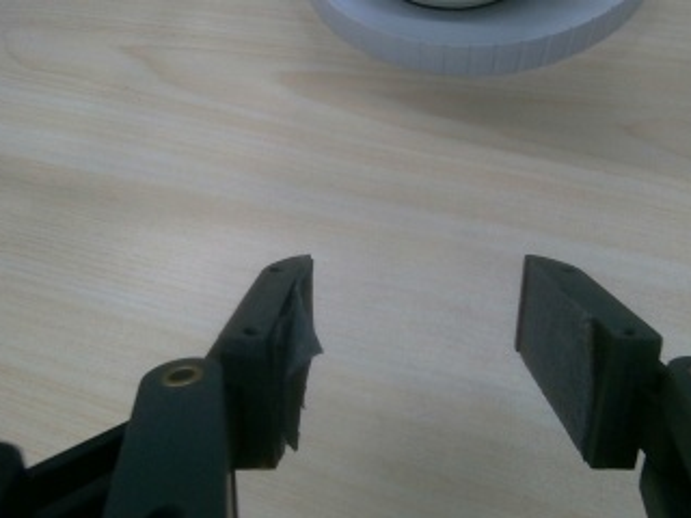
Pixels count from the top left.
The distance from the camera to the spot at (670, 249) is 15 cm.
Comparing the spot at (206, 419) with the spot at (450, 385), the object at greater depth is the spot at (450, 385).
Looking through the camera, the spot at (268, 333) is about 8 cm away.
